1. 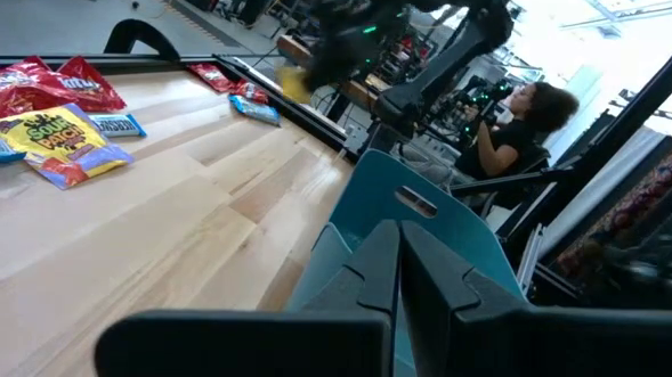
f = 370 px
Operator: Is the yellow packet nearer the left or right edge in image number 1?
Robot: left
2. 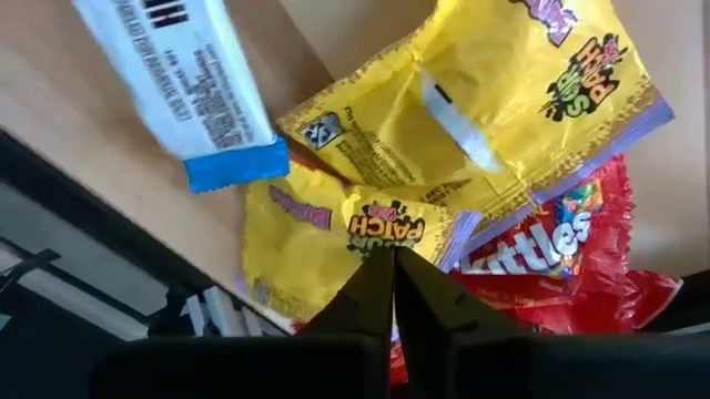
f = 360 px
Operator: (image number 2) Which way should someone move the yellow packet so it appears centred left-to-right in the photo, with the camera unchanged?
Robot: left
